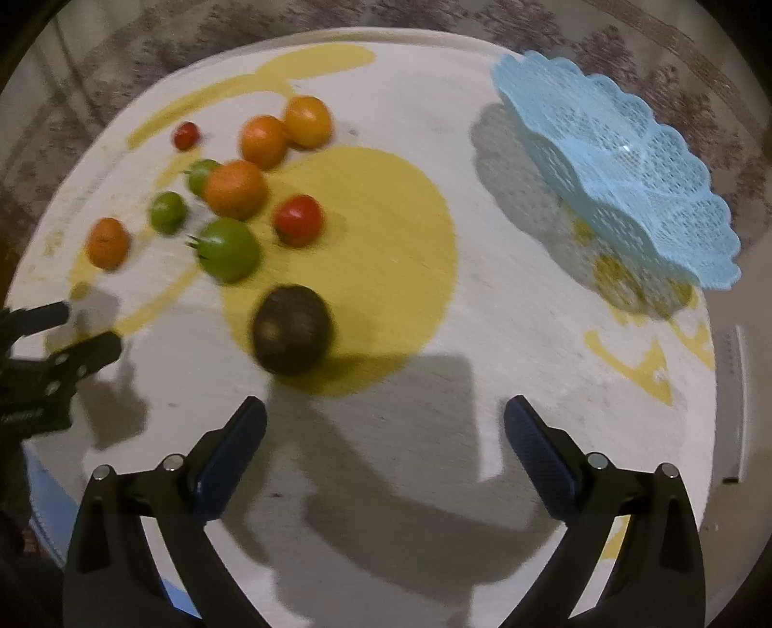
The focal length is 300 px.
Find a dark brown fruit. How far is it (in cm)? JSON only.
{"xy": [292, 334], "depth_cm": 11.2}
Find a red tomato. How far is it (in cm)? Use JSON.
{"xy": [298, 220], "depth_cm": 14.1}
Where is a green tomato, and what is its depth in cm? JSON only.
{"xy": [227, 250], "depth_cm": 13.0}
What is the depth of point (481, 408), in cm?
11.8
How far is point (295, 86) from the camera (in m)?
0.22
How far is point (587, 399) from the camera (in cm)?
11.2
